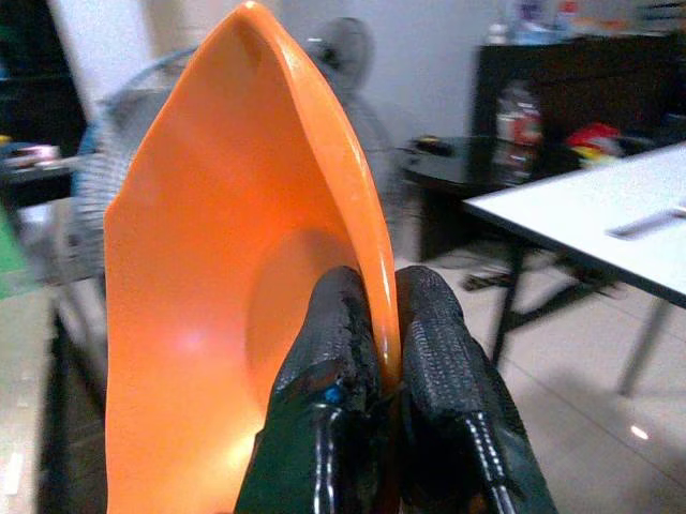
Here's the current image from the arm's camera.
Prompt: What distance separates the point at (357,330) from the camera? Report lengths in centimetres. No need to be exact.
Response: 7 centimetres

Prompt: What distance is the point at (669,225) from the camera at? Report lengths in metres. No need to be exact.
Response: 0.51 metres

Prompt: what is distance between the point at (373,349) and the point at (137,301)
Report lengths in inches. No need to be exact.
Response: 6 inches

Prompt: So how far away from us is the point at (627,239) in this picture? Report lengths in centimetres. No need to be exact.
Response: 49 centimetres

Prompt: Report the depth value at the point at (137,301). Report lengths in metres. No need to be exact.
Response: 0.18 metres

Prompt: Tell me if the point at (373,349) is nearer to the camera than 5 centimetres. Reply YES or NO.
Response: NO

